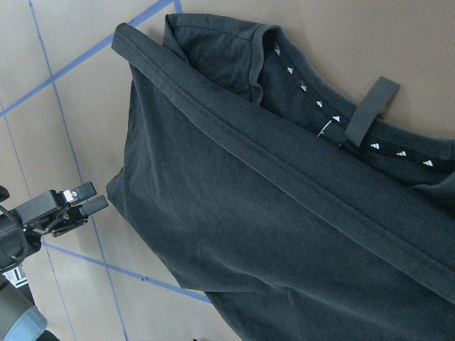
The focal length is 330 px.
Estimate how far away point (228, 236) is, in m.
0.402
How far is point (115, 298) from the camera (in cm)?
71.0
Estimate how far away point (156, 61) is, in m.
0.369
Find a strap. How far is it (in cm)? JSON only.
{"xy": [384, 89], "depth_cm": 24.3}
